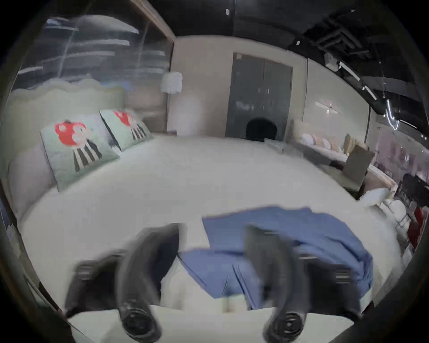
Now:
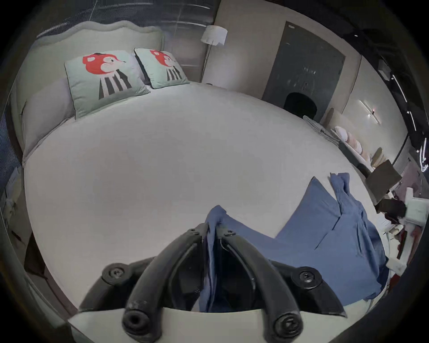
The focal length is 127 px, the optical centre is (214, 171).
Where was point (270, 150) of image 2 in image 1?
[227, 200]
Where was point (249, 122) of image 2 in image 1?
[208, 174]
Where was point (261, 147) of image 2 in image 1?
[219, 200]
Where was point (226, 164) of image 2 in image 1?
[189, 227]
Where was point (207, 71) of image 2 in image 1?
[170, 116]
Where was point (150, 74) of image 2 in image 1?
[117, 136]
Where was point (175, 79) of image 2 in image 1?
[140, 138]
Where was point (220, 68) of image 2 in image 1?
[182, 112]
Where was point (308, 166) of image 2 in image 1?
[267, 200]
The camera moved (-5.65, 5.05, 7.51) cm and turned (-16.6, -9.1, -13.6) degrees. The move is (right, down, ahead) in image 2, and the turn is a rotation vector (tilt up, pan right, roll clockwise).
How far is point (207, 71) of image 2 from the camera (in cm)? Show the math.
Same point in image 1: (170, 116)
Lens distortion: too large to triangulate
Depth ≈ 216.1 cm
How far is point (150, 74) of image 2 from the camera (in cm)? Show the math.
Same point in image 1: (117, 136)
Lens distortion: too large to triangulate
Depth ≈ 61.8 cm
